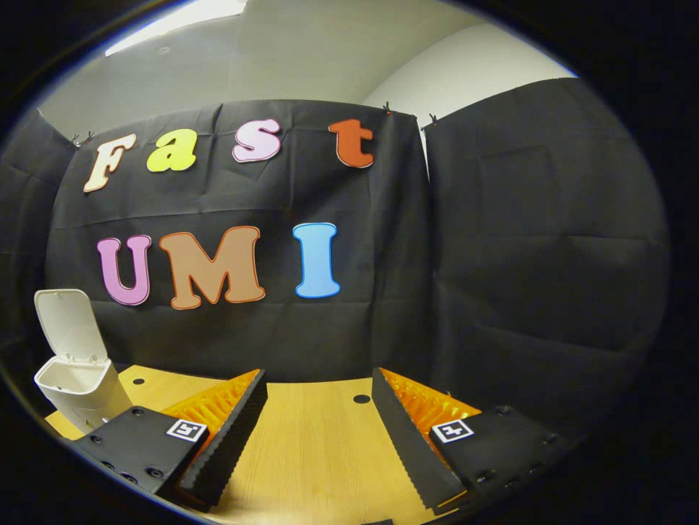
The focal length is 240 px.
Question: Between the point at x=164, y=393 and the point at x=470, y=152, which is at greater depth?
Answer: point at x=470, y=152

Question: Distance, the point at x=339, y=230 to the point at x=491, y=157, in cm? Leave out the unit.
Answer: 67.6

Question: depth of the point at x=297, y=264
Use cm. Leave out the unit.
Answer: 81.1

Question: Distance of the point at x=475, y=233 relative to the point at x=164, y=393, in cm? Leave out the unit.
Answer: 128.5

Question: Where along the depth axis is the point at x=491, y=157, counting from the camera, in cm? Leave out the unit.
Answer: 69.7

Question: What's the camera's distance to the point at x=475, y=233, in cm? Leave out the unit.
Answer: 79.2

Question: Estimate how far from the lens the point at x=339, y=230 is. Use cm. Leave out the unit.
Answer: 86.8

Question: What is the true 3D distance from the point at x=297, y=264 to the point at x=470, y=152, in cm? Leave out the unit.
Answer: 84.6

